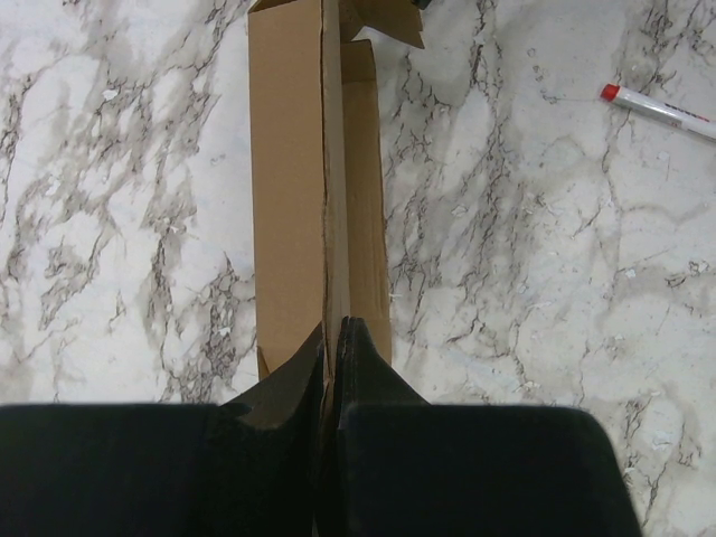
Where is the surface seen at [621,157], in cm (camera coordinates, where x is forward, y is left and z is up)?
(29.7, -17.7, 8.0)

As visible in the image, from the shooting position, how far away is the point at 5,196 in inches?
13.64

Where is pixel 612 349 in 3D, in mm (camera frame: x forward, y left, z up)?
(297, -171, -51)

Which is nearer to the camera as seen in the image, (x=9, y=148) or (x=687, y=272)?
(x=687, y=272)

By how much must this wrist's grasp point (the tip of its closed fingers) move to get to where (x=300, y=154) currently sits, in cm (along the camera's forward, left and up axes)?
(6.8, 2.3, 7.8)

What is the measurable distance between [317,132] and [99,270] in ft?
0.75

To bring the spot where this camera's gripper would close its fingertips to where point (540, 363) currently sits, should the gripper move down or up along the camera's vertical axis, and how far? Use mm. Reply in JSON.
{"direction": "down", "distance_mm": 43}

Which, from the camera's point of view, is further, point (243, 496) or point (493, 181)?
point (493, 181)

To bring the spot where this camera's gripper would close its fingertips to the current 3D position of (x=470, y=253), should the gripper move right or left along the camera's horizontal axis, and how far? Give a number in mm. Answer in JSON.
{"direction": "right", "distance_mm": 83}

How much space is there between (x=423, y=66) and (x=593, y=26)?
0.389 ft

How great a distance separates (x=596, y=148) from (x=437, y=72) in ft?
0.40

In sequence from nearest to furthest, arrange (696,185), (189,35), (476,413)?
1. (476,413)
2. (696,185)
3. (189,35)

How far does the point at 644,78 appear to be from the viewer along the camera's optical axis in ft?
0.97

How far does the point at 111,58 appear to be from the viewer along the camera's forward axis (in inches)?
13.28

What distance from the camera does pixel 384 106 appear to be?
31.4cm

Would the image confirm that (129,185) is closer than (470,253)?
No

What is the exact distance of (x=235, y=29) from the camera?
326 mm

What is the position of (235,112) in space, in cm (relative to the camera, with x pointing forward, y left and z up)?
(32.6, 9.5, 12.1)

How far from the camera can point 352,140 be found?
31.0 cm

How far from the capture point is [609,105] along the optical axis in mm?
297

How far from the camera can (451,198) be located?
0.31 meters

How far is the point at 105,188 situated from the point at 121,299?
87 mm

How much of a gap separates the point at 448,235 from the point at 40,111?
333 mm

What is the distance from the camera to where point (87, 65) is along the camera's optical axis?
33.9cm

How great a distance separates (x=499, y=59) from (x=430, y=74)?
0.05m

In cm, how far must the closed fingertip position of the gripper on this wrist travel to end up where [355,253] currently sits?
16.3

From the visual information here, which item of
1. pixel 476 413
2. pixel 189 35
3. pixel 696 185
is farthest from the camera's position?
pixel 189 35
